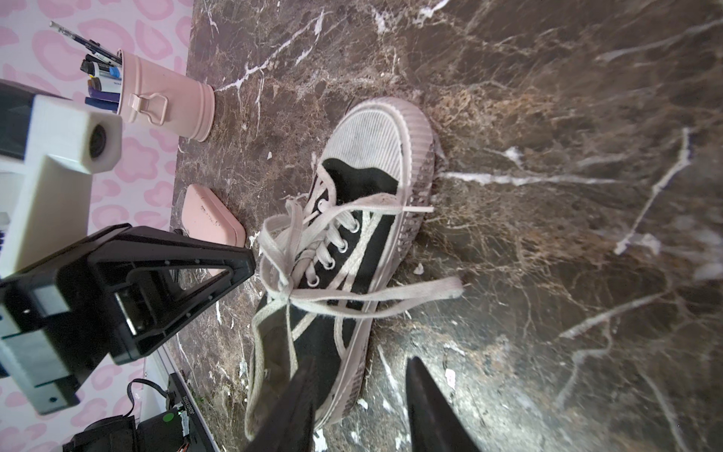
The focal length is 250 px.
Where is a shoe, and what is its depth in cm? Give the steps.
Position in the image: (335, 248)
Endpoints: (349, 410), (370, 100)
Size in pixels = sqrt((370 - 349)^2 + (410 - 100)^2) = 311 px
Actual size: about 22.1 cm
Depth = focal length * actual size / size in pixels = 250 * 22.1 / 311 = 17.8 cm
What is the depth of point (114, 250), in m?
0.142
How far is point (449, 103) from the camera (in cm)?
17.4
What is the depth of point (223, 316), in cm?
38.3
